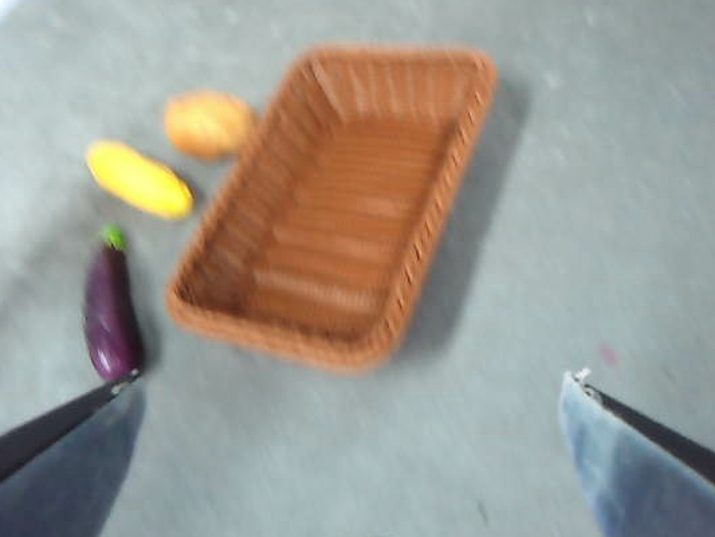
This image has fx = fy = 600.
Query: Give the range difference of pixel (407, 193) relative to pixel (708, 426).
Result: 137mm.
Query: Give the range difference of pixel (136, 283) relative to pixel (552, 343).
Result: 137mm.
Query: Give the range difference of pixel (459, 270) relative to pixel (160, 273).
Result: -88mm.
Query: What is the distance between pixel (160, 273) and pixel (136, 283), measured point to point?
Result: 24mm.
